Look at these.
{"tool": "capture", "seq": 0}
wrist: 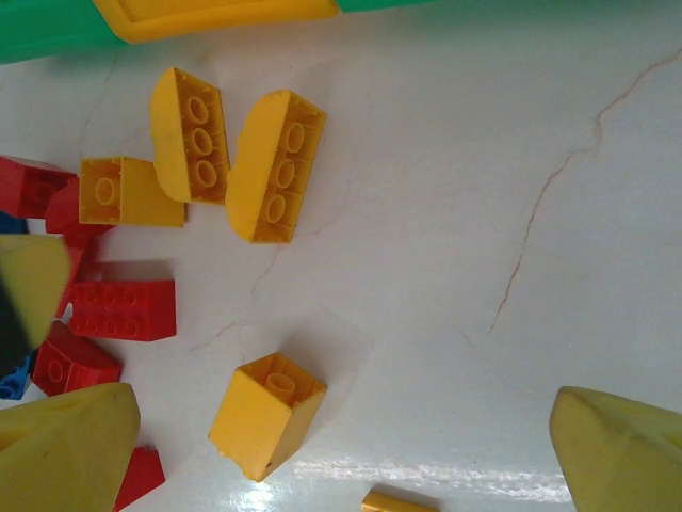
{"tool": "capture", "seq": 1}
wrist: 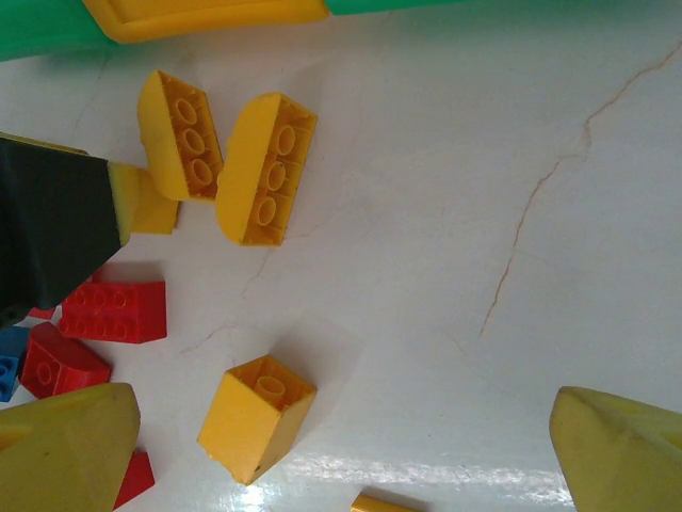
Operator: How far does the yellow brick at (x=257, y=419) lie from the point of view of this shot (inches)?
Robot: 6.7 inches
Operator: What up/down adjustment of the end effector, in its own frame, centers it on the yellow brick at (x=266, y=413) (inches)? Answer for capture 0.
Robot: 2.4 inches down
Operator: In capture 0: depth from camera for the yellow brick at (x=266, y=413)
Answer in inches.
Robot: 6.7 inches
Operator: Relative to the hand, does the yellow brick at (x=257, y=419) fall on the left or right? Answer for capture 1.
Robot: left
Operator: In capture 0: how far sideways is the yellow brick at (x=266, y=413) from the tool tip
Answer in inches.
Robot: 1.2 inches left
